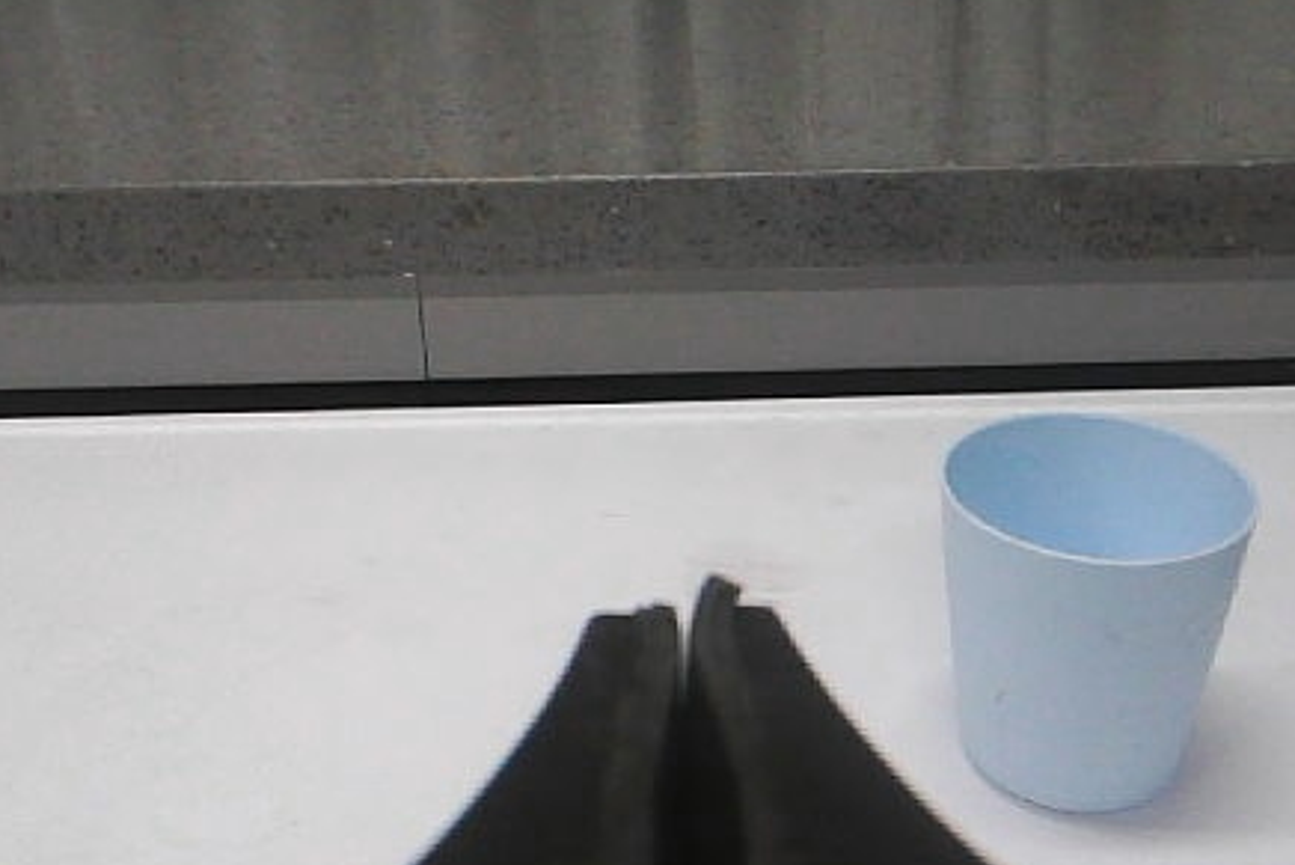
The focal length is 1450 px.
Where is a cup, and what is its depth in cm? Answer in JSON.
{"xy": [1094, 607], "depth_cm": 33.5}
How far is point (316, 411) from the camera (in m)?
0.59
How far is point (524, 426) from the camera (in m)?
0.57
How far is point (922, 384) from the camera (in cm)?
60.0
